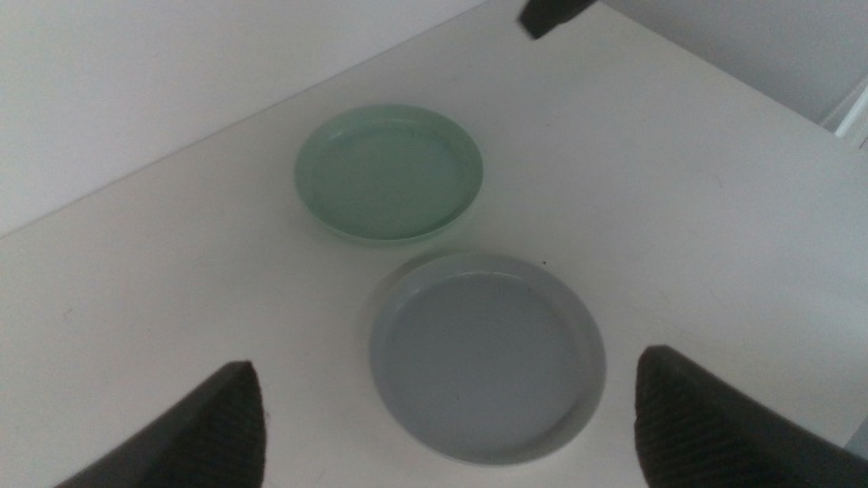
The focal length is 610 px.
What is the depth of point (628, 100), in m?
0.758
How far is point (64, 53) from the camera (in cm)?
51.4
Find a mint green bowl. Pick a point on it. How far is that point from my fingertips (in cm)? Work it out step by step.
Where the fingertips would meet: pixel (454, 404), depth ~ 11.9 cm
Mint green bowl: pixel (389, 160), depth ~ 67.6 cm
Forward = object depth - fingertip depth = 67.6 - 11.9 = 55.7 cm
Right of the fingertips ~ -5.2 cm
Down from the fingertips ~ -12.3 cm
Total distance = sqrt(forward**2 + right**2 + down**2) = sqrt(55.7**2 + (-5.2)**2 + (-12.3)**2) = 57.3 cm
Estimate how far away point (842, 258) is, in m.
0.587
